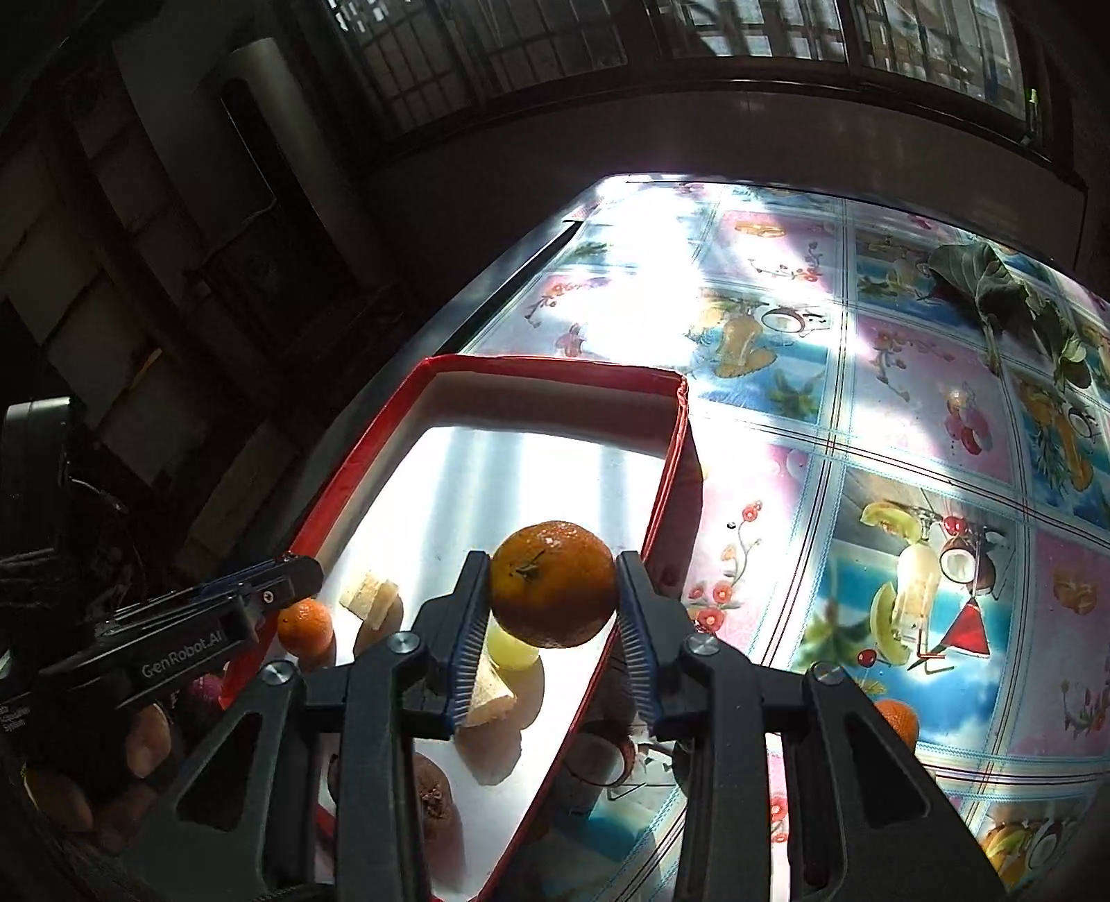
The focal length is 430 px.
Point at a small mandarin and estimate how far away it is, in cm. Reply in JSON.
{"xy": [306, 625], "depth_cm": 19.6}
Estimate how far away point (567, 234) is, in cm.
45.5
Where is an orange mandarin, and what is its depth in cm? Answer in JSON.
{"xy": [553, 583], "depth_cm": 10.4}
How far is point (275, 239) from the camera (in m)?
1.208
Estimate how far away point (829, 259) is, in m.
0.296
